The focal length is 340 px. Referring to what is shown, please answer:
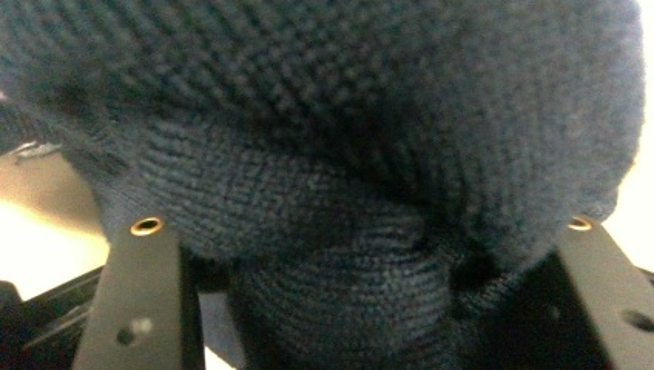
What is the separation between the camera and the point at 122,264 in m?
0.066

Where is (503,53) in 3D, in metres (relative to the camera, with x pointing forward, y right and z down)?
(0.049, 0.026, -0.020)

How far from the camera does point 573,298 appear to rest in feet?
0.197

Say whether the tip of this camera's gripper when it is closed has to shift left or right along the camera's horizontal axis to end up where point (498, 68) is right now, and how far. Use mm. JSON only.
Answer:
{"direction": "right", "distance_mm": 21}

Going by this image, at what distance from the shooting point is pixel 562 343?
0.202ft

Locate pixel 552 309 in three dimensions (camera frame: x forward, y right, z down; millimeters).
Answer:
(65, 44, 24)

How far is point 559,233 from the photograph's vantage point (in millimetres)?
68

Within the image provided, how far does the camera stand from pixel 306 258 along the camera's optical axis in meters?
0.063

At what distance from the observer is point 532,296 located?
69 mm

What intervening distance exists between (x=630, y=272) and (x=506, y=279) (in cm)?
2.1

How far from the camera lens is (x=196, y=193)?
60 millimetres

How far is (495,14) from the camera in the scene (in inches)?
1.84

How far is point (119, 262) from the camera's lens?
66 millimetres

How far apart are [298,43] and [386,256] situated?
0.038 m

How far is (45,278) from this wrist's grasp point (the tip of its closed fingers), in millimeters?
119

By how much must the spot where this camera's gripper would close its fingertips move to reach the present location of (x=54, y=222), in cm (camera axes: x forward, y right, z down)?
(2.5, -11.4, 2.0)

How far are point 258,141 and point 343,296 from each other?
0.105ft

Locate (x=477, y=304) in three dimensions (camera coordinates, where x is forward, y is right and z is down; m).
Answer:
(0.070, 0.031, 0.025)

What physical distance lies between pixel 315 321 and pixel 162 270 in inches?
1.23

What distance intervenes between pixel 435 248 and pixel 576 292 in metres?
0.026
